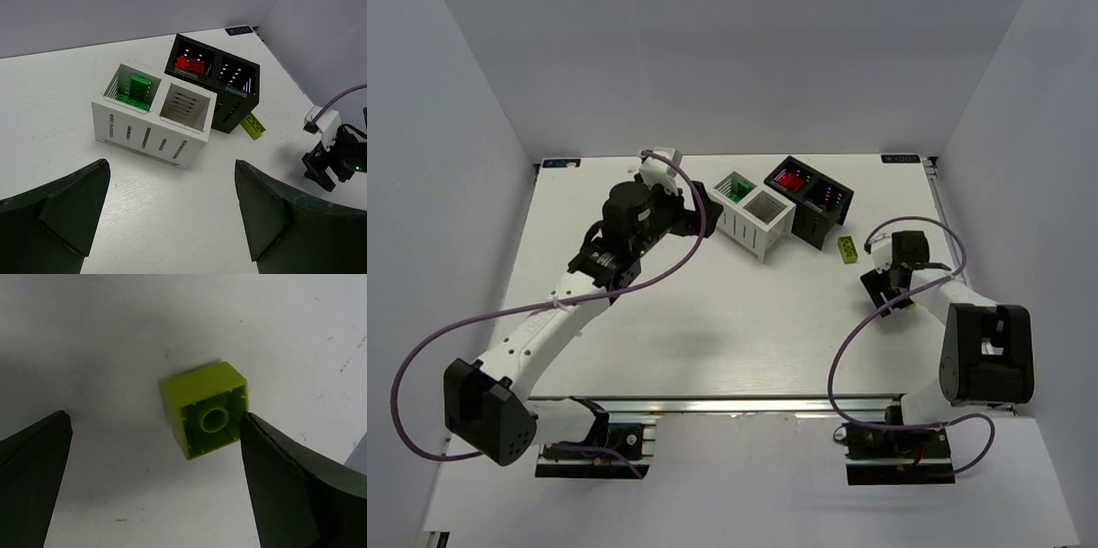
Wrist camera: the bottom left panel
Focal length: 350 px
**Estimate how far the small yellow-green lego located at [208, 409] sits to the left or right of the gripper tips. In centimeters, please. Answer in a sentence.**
The arm's lateral step to align the jaws with the small yellow-green lego located at [208, 409] is 2.2 centimetres to the right.

